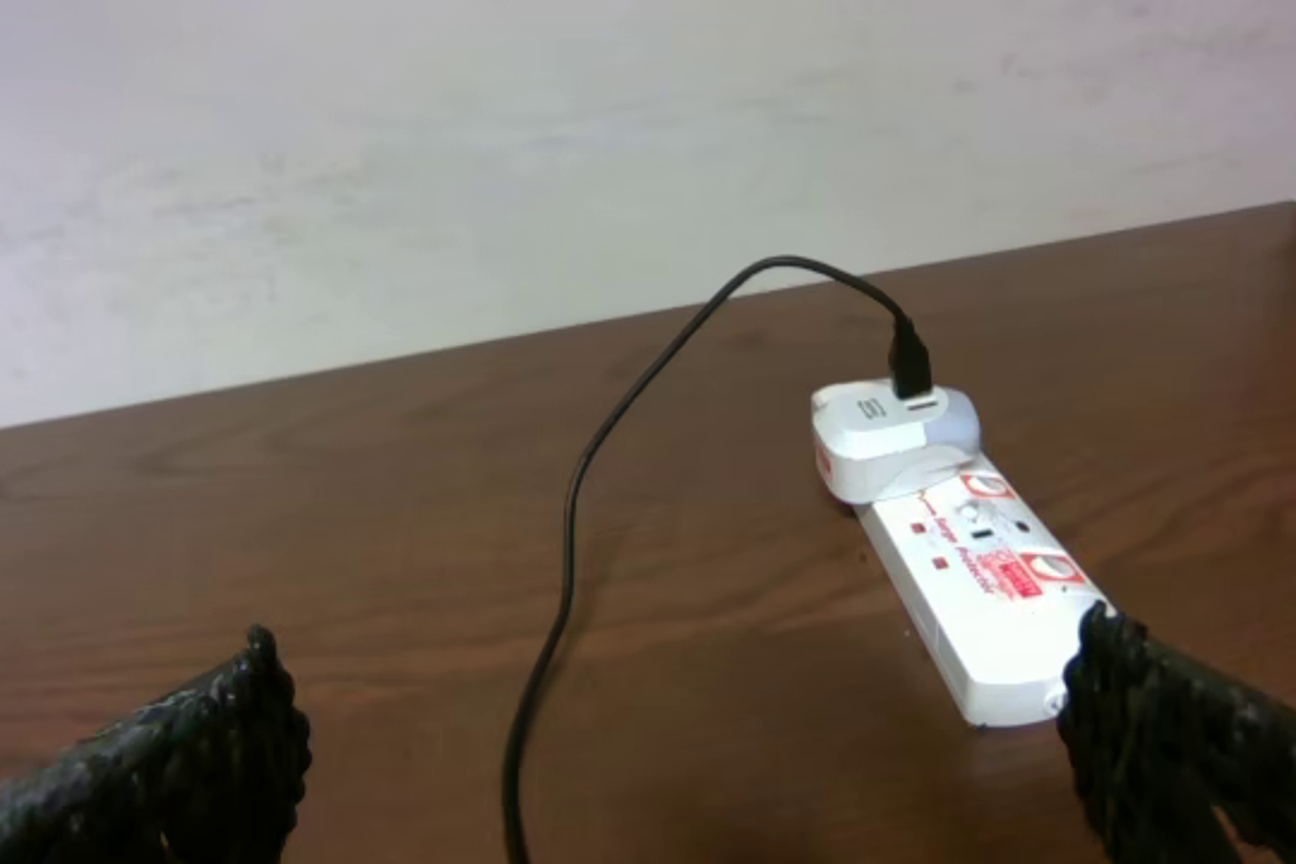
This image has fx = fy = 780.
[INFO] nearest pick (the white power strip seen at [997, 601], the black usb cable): The white power strip.
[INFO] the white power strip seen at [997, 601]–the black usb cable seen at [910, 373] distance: 11 centimeters.
